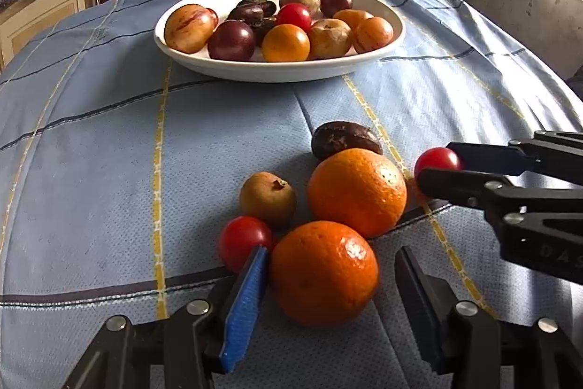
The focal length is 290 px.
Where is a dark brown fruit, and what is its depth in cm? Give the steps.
Position in the image: (337, 136)
Opposite edges: (311, 142), (375, 136)
Apparent span = √((375 - 311)² + (142 - 136)²) = 64 px
True span ≈ 3.6 cm
Depth = focal length × true span / apparent span = 290 × 3.6 / 64 = 16.3 cm
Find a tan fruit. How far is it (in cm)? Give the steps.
Position in the image: (266, 197)
Opposite edges: (242, 187), (295, 208)
Apparent span = √((295 - 242)² + (208 - 187)²) = 57 px
True span ≈ 2.8 cm
Depth = focal length × true span / apparent span = 290 × 2.8 / 57 = 14.2 cm
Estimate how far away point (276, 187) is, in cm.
13.7
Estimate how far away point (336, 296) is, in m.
0.098
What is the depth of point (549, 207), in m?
0.095
